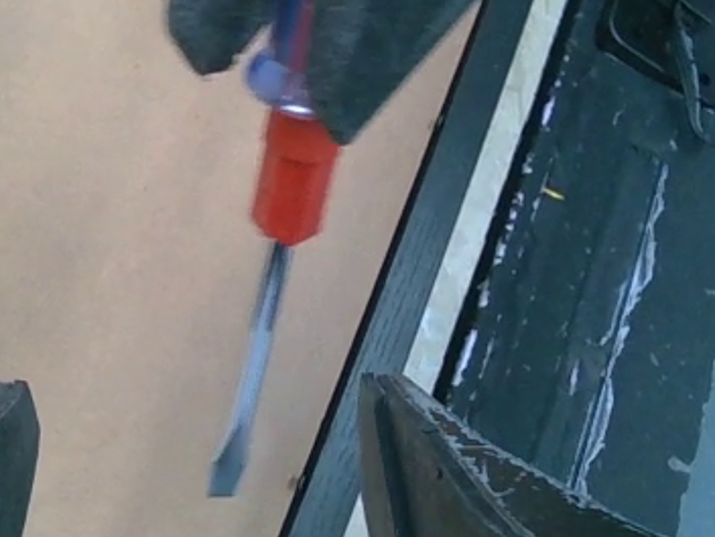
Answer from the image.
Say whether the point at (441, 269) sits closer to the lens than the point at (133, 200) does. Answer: No.
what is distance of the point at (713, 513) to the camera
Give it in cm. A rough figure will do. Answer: 38
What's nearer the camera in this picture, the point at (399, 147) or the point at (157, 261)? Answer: point at (157, 261)
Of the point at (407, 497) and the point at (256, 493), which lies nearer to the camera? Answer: point at (407, 497)
